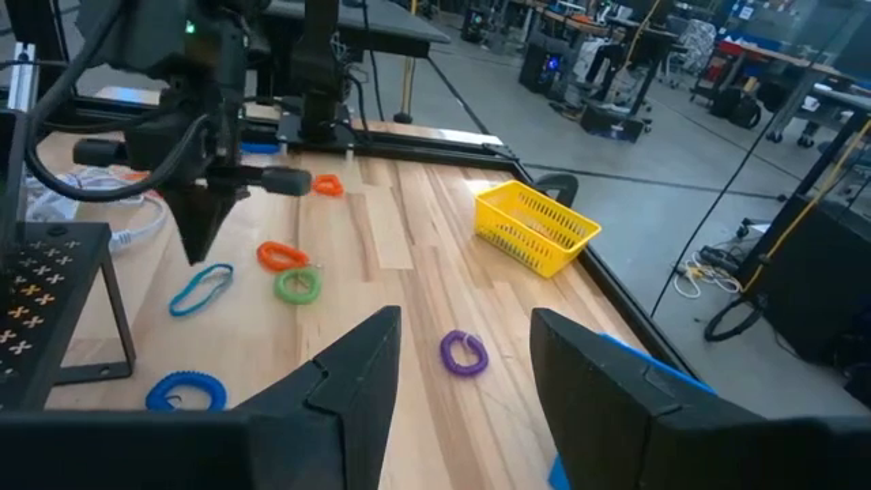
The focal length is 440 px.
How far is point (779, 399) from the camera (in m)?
1.727
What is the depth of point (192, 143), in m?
0.309
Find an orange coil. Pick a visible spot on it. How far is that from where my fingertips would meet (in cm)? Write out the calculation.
Where the fingertips would meet: at (474, 322), depth ≈ 10.9 cm
Orange coil: at (279, 257), depth ≈ 49.3 cm
Ahead = object depth − fingertip depth = 49.3 − 10.9 = 38.4 cm
Right of the fingertips ≈ -18.0 cm
Down from the fingertips ≈ -0.7 cm
Total distance = √(ahead² + right² + down²) = √(38.4² + (-18.0)² + (-0.7)²) = 42.4 cm
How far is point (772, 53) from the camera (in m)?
4.852
